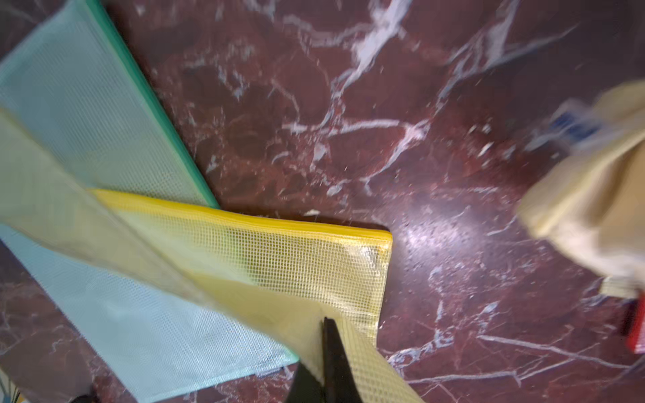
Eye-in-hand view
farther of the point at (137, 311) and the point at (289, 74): The point at (137, 311)
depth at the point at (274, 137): 18 centimeters
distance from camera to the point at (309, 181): 19 centimeters
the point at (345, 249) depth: 19 centimeters
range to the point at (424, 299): 21 centimeters
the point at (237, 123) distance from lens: 18 centimeters
